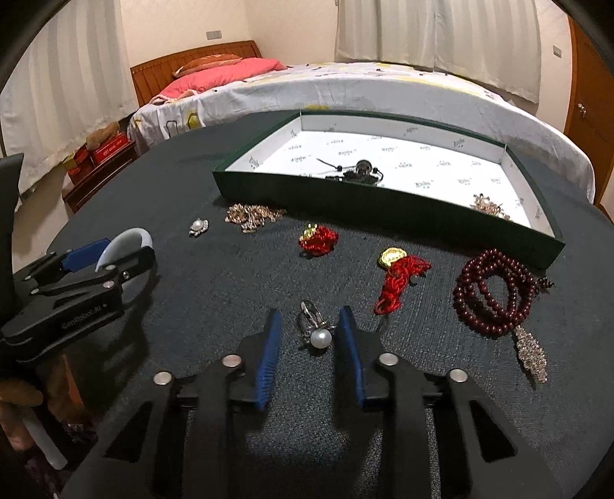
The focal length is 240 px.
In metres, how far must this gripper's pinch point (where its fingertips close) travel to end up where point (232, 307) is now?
0.054

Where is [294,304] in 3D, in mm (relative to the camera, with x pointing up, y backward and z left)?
(-29, -142, 9)

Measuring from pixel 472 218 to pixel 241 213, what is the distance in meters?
0.189

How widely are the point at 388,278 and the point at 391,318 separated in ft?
0.086

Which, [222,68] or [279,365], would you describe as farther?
[222,68]

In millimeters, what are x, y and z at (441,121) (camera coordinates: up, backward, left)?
(321, -422, -308)

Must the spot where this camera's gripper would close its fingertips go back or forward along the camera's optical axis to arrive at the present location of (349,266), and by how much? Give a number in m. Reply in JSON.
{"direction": "forward", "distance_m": 0.028}

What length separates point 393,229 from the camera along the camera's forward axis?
17.4cm

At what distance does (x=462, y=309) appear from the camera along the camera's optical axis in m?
0.120

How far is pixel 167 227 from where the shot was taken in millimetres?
215

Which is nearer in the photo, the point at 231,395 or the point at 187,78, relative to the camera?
the point at 231,395

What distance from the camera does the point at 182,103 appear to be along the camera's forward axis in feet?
2.411

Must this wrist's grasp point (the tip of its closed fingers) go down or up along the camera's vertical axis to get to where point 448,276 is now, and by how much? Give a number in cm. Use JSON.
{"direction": "up", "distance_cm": 2.3}

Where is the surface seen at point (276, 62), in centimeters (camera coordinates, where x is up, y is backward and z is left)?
(139.0, -123.8, 24.3)

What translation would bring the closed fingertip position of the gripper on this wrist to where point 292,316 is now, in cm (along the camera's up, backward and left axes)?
(0.2, -0.8, 1.1)

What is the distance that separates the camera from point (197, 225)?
7.83 inches

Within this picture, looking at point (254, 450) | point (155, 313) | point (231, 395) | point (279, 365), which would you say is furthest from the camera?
point (155, 313)

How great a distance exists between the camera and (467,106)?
37.0 cm

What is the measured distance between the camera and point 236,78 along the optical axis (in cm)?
102.8

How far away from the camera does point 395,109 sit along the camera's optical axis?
0.462 m

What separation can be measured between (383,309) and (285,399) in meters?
0.075

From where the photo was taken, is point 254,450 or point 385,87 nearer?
point 254,450

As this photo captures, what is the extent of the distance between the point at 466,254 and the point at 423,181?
101 millimetres

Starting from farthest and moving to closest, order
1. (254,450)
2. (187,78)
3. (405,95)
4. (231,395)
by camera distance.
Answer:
(187,78)
(405,95)
(254,450)
(231,395)

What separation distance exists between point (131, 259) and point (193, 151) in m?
0.321

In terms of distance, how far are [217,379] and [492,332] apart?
14.7 cm

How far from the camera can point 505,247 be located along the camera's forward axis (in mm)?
134
